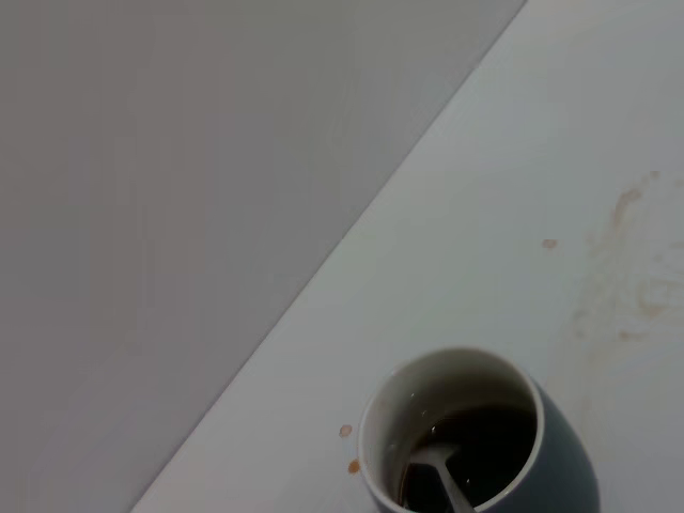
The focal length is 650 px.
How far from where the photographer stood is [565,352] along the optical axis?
368mm

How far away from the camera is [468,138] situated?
54.9 centimetres

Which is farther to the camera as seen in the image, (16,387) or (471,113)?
(471,113)

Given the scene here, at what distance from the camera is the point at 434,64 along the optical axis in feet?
1.877

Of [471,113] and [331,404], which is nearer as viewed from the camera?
[331,404]

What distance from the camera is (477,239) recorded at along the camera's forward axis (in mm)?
462

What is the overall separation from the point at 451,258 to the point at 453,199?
6.3 centimetres

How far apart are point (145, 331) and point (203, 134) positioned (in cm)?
13.1

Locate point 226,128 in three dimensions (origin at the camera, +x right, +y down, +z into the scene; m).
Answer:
(-0.071, -0.086, 0.428)

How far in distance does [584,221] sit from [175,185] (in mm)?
264

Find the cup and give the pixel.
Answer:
[561,454]

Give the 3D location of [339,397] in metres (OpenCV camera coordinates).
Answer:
(0.003, 0.091, 0.427)

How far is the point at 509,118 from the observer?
0.542 m

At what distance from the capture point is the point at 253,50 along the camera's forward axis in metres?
0.430

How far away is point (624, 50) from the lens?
533 mm

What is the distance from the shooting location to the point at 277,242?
483mm

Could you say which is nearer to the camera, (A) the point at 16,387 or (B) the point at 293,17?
(A) the point at 16,387

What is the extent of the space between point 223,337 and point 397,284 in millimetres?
129
